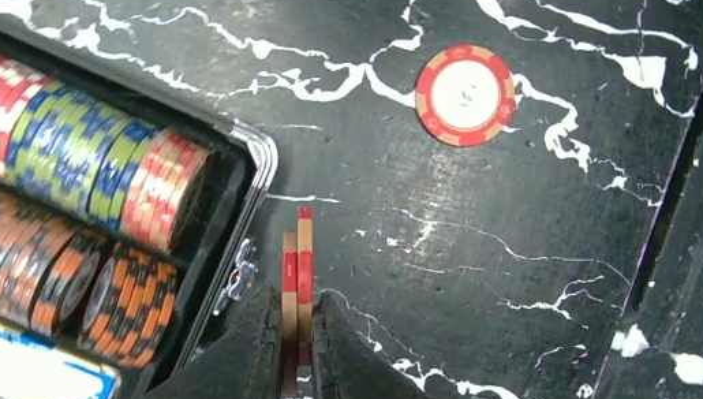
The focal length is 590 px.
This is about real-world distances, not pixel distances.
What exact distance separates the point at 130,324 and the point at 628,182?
0.670ft

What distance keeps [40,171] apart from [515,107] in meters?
0.180

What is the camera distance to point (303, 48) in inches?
9.30

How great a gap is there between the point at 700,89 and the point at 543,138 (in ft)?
0.224

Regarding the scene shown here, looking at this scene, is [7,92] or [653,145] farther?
[653,145]

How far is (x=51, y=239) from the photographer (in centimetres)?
19.0

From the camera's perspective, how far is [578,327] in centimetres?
25.5

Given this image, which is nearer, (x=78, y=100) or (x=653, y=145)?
(x=78, y=100)

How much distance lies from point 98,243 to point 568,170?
186 mm

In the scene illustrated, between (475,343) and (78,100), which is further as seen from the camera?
(475,343)

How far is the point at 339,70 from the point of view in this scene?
0.238 meters

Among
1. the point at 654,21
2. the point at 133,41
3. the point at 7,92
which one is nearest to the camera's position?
the point at 7,92

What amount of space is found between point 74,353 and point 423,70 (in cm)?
17.1

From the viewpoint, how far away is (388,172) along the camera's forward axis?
0.243 metres

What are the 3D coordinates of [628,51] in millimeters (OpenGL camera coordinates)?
(112, 60, -250)

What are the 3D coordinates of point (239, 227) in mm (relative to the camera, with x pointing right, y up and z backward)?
(-39, -10, -202)

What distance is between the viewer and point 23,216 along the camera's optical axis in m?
0.192

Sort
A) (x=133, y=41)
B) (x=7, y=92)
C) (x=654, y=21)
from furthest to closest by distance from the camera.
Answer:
(x=654, y=21)
(x=133, y=41)
(x=7, y=92)

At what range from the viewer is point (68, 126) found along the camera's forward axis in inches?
7.29

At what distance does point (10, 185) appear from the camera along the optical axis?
203 mm

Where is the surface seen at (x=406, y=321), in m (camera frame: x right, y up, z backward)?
(0.022, -0.051, -0.247)

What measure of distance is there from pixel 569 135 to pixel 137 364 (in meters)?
0.190

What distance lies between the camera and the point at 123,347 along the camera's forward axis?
0.632 ft
